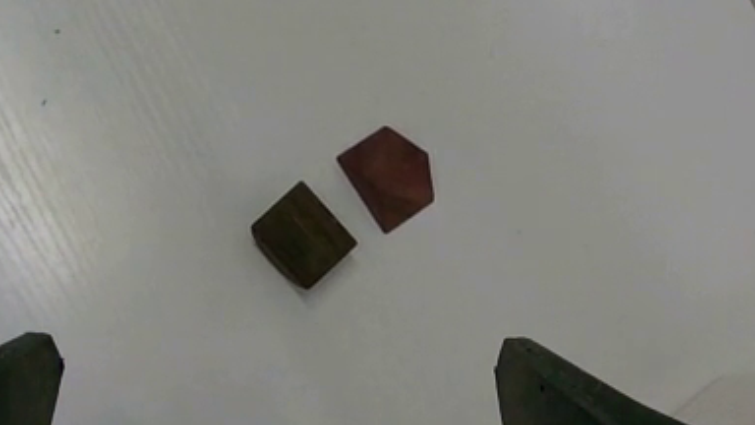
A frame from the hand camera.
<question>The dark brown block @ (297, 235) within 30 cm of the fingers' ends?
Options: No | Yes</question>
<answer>Yes</answer>
